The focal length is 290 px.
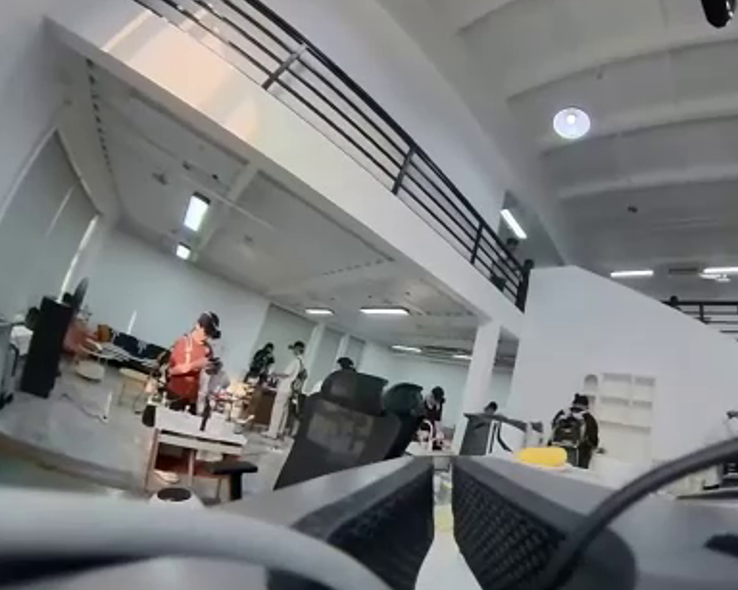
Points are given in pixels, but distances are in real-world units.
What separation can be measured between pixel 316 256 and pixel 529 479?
13.631 ft

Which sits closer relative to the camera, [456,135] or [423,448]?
[423,448]

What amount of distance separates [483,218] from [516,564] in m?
4.352

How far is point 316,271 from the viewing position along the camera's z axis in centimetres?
468.1

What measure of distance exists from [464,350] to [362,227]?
3.251m

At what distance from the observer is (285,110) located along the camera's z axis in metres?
2.114

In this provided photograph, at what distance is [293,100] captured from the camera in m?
2.333

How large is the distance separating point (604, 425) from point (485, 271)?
2.638 metres

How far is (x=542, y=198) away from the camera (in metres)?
4.660

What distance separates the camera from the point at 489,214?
409.5cm

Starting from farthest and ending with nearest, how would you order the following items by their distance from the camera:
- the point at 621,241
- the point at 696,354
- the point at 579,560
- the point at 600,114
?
the point at 621,241
the point at 600,114
the point at 696,354
the point at 579,560

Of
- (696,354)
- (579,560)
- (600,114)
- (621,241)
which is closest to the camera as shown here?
(579,560)

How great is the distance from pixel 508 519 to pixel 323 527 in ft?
0.164

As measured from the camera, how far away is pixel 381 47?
2.891 m

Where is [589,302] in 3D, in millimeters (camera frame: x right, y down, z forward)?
(3115, 77, 3370)

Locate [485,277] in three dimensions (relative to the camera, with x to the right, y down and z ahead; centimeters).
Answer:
(151.4, -24.2, 358.7)

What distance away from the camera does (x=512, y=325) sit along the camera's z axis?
4.021 m

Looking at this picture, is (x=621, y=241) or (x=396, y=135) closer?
(x=396, y=135)

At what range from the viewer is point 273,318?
5700 mm

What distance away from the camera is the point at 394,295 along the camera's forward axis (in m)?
4.583

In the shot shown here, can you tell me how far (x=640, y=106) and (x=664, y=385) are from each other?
4076 mm

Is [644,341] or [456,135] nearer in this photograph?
[644,341]

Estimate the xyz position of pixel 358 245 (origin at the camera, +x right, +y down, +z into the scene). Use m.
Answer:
(-0.130, -0.583, 3.416)
